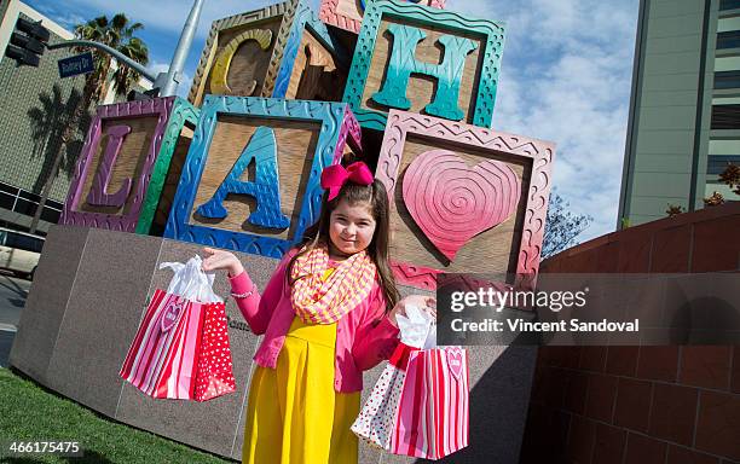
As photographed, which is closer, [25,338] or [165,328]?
[165,328]

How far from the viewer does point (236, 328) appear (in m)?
3.90

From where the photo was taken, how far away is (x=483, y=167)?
3.93 metres

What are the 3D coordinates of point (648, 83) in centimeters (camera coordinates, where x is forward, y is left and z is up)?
(2230, -1209, 642)

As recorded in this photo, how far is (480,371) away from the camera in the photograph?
352cm

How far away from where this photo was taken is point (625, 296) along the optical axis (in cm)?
309

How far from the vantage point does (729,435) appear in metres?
2.06

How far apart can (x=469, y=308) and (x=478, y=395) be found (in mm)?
819

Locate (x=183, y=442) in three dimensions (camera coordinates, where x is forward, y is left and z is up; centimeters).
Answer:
(380, 138, -156)

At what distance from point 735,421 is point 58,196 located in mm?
29000

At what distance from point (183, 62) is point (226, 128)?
3673 millimetres

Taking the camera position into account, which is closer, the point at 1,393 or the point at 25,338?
the point at 1,393

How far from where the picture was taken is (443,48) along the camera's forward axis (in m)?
4.82

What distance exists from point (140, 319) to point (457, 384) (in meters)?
3.09

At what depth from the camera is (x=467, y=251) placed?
149 inches

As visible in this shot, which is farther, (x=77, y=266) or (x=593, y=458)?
(x=77, y=266)

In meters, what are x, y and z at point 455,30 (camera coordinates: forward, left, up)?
(4.85, -0.80, 1.90)

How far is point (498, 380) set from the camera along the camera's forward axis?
350 cm

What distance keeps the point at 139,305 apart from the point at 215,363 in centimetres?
222

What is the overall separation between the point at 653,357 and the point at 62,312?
467 cm

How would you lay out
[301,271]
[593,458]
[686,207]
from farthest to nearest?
[686,207]
[593,458]
[301,271]

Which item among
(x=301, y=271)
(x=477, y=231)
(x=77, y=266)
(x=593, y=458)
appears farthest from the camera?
(x=77, y=266)

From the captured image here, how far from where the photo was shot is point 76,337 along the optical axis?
443 centimetres
